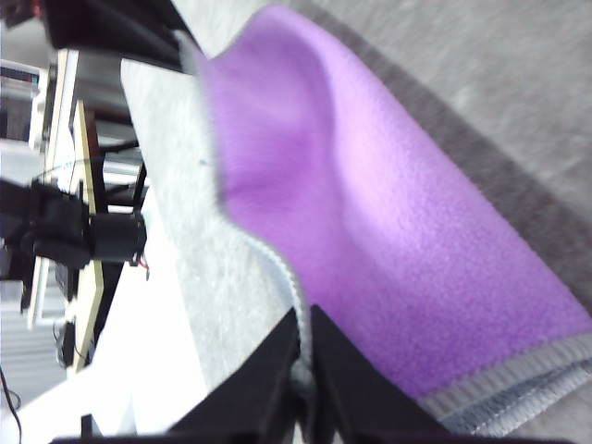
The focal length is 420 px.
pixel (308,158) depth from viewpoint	20.8 centimetres
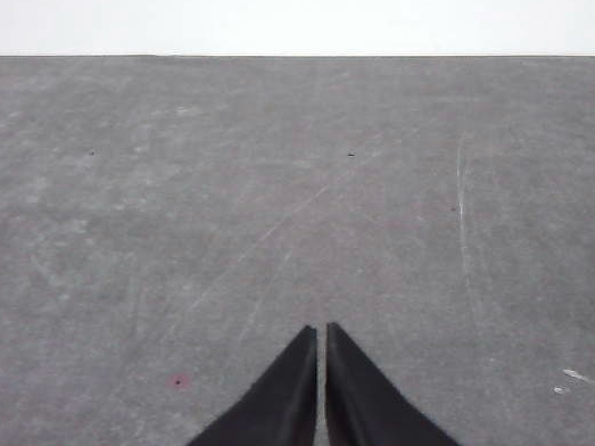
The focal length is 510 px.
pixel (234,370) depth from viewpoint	25.8 centimetres
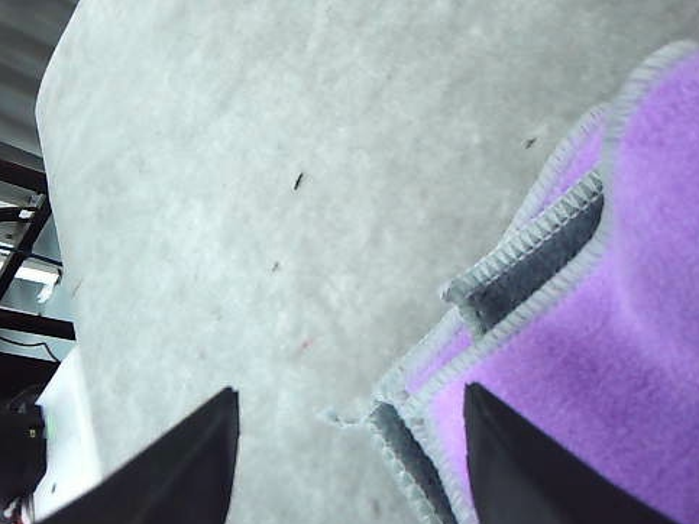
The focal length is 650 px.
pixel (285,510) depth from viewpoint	22.9 centimetres
